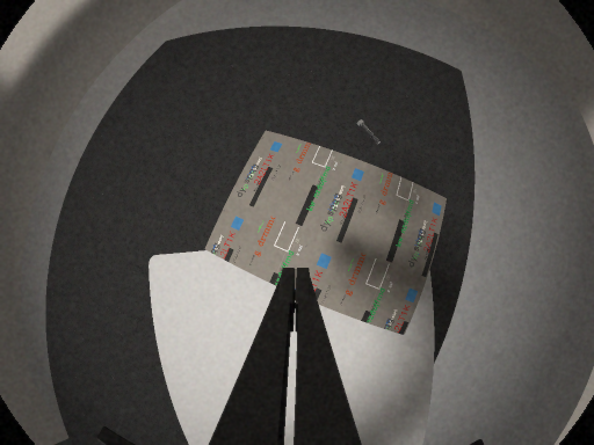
<question>For this image, determine the depth of the book at <332, 228>.
Options: 22 cm | 13 cm</question>
<answer>22 cm</answer>
<question>For this image, determine the depth of the surface at <243, 86>.
Options: 14 cm | 31 cm</question>
<answer>31 cm</answer>
<question>For this image, determine the depth of the bolt at <368, 131>.
Options: 55 cm | 25 cm</question>
<answer>25 cm</answer>
<question>For this image, determine the depth of the surface at <337, 345>.
Options: 21 cm | 10 cm</question>
<answer>21 cm</answer>
<question>For this image, determine the depth of the surface at <411, 360>.
Options: 19 cm | 43 cm | 29 cm</question>
<answer>19 cm</answer>
<question>For this image, determine the depth of the surface at <150, 169>.
Options: 4 cm | 8 cm | 15 cm | 29 cm</question>
<answer>29 cm</answer>
